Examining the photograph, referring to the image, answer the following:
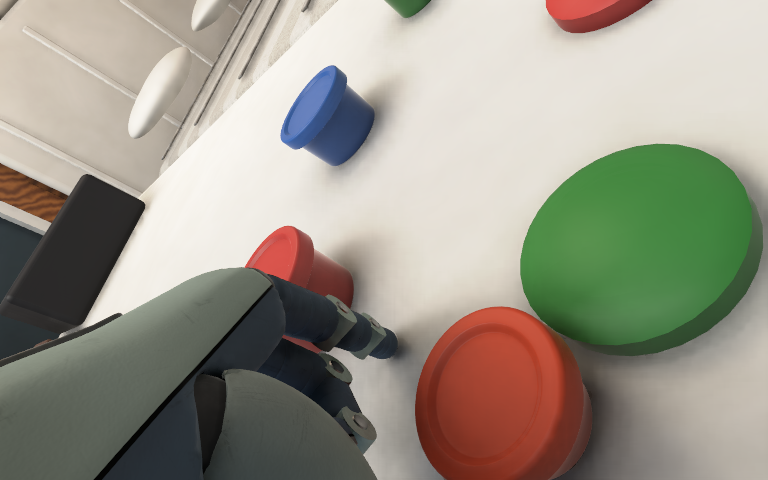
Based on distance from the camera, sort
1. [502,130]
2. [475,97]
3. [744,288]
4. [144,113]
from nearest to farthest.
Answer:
[744,288] → [502,130] → [475,97] → [144,113]

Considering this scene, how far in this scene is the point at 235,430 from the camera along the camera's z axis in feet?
0.24

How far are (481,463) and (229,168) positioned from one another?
507 millimetres

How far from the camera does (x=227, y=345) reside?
8.8 cm

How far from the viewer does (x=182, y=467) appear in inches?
2.51

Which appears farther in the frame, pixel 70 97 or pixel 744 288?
pixel 70 97

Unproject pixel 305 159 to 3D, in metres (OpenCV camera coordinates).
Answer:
(-0.061, -0.063, 0.371)

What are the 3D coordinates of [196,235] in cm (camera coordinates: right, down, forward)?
(-20.4, -0.5, 51.8)

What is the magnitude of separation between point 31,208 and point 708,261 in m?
2.50

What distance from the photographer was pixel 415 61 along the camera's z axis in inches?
11.93

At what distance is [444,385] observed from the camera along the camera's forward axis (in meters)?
0.13

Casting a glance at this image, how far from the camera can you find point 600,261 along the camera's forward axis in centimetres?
12.4

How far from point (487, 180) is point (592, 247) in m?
0.07

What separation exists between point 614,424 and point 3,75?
2.60 metres

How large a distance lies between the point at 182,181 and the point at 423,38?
567 mm

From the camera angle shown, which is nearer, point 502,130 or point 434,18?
point 502,130

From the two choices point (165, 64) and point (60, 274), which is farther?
point (165, 64)

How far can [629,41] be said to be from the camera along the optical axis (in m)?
0.17

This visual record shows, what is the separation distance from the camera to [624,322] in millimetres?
113

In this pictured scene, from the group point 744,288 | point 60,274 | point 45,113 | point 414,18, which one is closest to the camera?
point 744,288

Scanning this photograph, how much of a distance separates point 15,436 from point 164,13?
9.801 feet

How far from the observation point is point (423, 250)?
0.20 m

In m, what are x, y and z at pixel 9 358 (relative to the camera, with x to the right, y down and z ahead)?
(-0.053, 0.017, 0.068)
